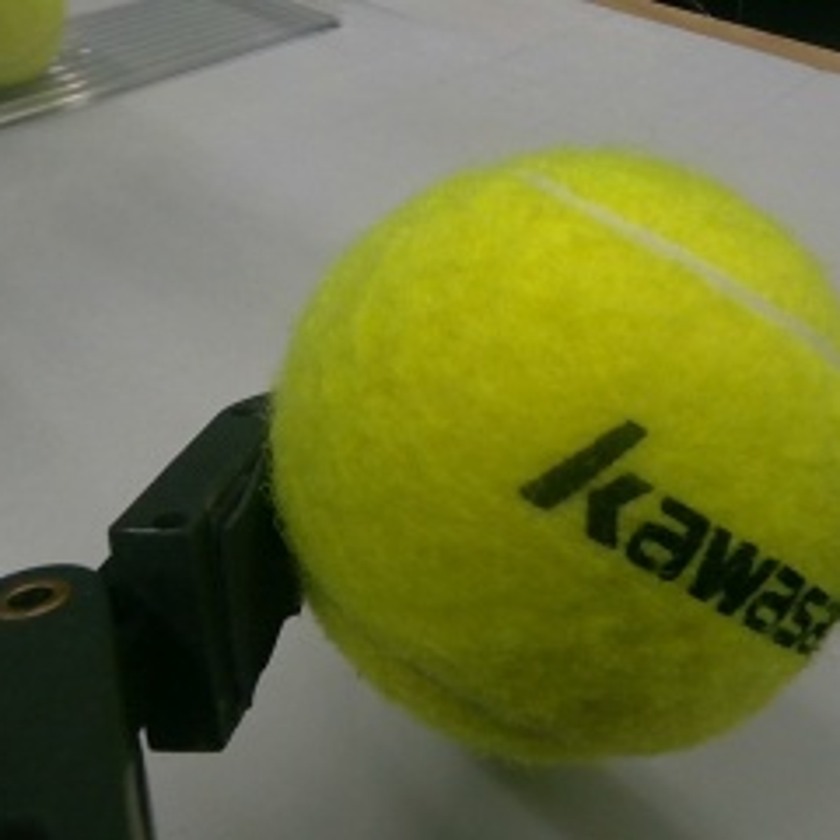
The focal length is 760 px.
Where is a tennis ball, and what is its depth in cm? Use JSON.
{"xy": [582, 439], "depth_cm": 5.1}
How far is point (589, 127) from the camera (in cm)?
31.2
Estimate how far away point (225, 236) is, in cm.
23.9
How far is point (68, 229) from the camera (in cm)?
23.7
